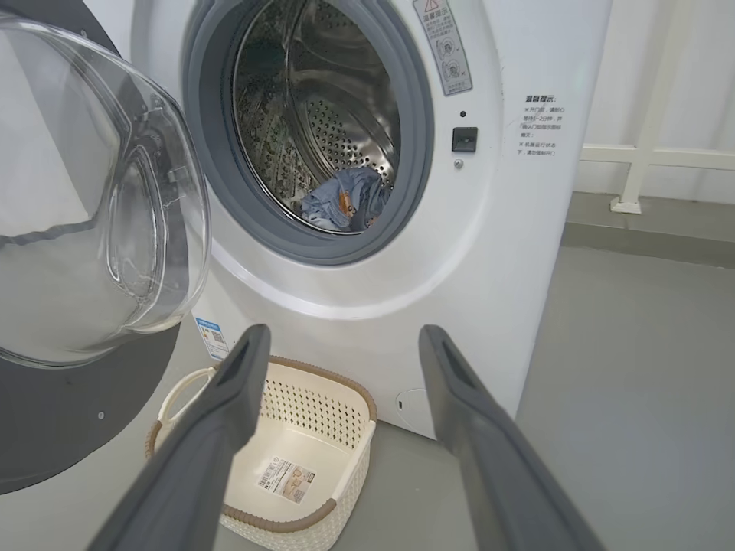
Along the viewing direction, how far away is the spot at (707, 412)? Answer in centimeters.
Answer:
Maybe 58.5 centimeters.
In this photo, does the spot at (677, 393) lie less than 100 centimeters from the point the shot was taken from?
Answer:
yes
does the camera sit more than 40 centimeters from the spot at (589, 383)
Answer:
yes
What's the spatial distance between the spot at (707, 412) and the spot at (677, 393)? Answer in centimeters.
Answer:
I'd say 4.4 centimeters.
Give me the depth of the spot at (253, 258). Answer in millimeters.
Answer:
Depth: 541 millimeters.
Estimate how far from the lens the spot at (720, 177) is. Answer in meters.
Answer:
Looks like 0.986 meters.
